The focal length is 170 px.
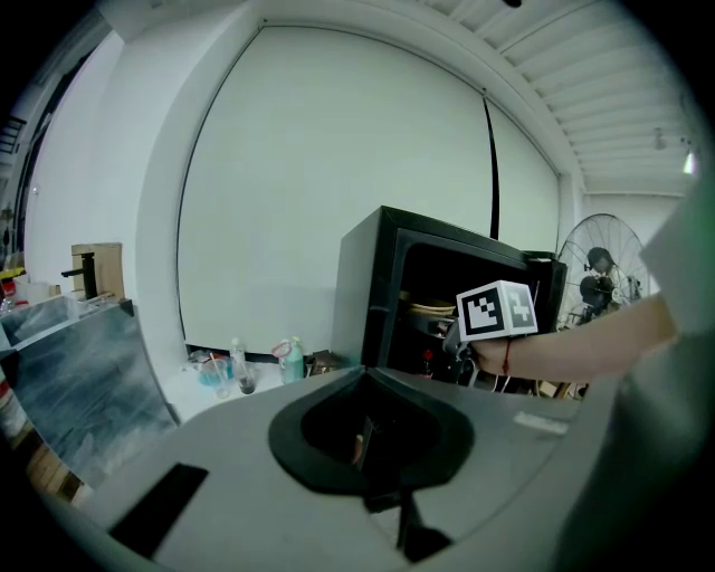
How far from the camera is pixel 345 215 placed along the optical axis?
2.300 feet

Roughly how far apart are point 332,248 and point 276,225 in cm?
25.8

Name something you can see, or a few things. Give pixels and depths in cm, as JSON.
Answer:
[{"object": "fridge", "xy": [369, 292], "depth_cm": 17.8}]

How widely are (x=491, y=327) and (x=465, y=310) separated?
40 mm

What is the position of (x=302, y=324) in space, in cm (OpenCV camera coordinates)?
(-26.2, 18.1, 74.1)

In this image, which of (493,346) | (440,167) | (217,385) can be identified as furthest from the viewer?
(440,167)

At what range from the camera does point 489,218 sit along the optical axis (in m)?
0.90

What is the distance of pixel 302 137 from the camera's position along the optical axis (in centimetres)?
58.7

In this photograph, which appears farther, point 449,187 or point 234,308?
point 449,187

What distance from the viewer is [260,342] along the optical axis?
70.9 cm

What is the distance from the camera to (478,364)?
19.4 centimetres

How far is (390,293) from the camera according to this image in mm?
180

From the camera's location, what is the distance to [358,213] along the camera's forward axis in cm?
71.2

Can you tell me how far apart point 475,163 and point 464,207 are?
13.75 inches

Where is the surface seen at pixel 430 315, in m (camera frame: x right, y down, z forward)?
(0.118, 0.050, 0.264)

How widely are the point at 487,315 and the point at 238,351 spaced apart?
0.86m

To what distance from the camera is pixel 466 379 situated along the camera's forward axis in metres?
0.20

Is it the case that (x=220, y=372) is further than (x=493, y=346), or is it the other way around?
(x=220, y=372)
